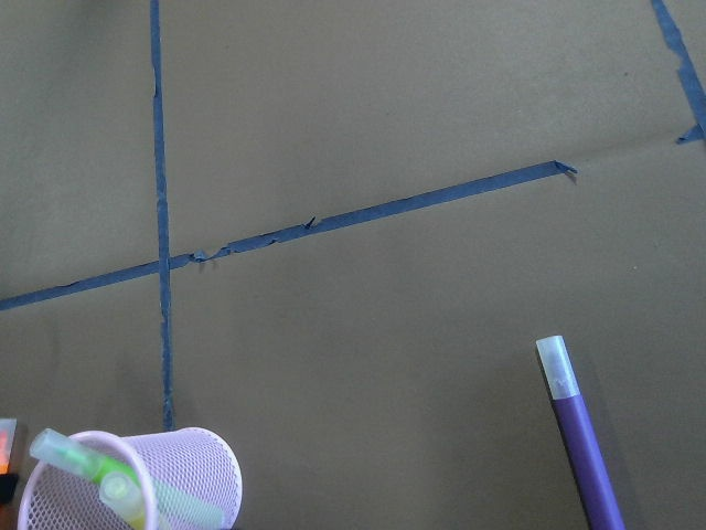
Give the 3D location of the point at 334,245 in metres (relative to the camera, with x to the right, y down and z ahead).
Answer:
(-0.014, -0.013, 0.374)

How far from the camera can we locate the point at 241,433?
0.363 metres

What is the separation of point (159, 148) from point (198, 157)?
0.140 feet

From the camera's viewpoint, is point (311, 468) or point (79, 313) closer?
point (311, 468)

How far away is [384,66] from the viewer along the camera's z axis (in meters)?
0.396

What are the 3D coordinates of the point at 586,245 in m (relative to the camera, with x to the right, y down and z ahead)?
(0.146, -0.011, 0.321)

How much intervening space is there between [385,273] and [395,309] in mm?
27

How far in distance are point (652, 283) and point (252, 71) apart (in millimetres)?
344

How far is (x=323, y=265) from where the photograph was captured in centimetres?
37.3

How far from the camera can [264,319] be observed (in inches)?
14.87

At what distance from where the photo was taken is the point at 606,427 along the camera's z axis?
0.966 ft

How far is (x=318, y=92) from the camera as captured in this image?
410 millimetres

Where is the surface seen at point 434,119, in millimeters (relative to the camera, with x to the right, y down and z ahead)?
(58, -105, 373)

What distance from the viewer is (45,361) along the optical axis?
1.417 feet

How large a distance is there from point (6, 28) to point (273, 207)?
415 millimetres

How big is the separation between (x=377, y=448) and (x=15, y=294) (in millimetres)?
359

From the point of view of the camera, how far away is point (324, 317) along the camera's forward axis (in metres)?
0.363

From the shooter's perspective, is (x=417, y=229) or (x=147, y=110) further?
(x=147, y=110)

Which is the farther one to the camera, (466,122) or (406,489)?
(466,122)

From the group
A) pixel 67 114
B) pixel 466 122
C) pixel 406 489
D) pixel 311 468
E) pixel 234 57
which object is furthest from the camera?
pixel 67 114

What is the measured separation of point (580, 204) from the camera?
327mm

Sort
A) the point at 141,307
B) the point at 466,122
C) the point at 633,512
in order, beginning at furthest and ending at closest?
the point at 141,307, the point at 466,122, the point at 633,512

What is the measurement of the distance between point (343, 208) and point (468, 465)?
19.4 centimetres
